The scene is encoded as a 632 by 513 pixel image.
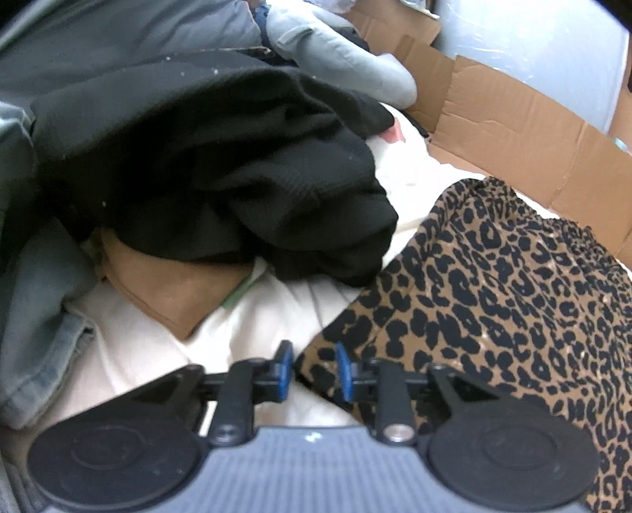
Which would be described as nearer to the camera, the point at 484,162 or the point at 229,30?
the point at 229,30

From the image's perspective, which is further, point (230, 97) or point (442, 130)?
point (442, 130)

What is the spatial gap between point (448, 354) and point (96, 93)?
24.8 cm

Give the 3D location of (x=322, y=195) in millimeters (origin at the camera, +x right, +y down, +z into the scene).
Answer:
(3, -34, 128)

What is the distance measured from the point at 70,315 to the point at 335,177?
0.565 feet

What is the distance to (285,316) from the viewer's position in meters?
0.172

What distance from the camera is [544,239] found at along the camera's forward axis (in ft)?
0.861

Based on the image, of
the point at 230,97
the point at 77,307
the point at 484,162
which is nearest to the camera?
the point at 230,97

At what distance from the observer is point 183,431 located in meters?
0.054

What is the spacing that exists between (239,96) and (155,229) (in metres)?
0.075

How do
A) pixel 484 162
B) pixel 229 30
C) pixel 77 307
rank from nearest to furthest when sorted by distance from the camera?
pixel 77 307
pixel 229 30
pixel 484 162

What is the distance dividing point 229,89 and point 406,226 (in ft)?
0.624

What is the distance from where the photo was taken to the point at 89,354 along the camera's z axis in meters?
0.129

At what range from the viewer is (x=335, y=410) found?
0.146 meters

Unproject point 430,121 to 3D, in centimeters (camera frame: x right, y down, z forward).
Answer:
(24.5, -32.4, 53.3)

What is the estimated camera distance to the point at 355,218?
0.496 feet

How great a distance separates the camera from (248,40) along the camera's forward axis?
0.298 m

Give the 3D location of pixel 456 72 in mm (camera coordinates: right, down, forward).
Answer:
(282, -403, 435)

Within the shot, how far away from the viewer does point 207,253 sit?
13.7 centimetres

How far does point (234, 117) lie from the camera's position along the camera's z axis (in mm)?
111

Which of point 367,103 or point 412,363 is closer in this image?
point 412,363

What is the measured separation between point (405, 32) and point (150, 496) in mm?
687

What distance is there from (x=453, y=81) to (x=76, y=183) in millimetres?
631
